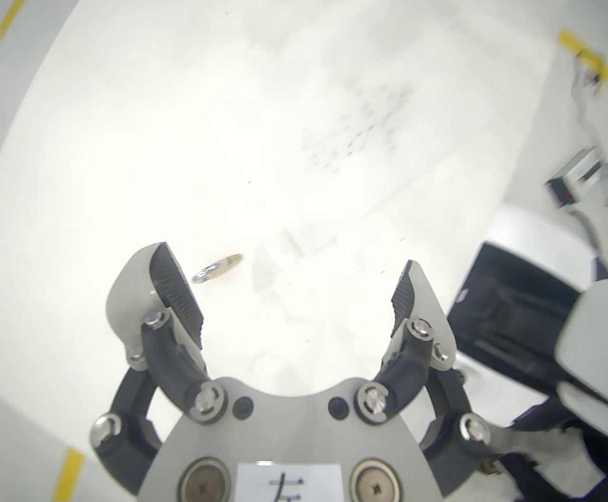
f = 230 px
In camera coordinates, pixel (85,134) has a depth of 0.248 metres.
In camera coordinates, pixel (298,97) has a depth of 0.250 metres.
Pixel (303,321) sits 0.266 metres from the camera.
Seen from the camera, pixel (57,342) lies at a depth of 0.258 metres.
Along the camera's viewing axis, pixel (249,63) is 0.249 metres out.
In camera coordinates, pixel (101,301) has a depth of 0.257 metres.
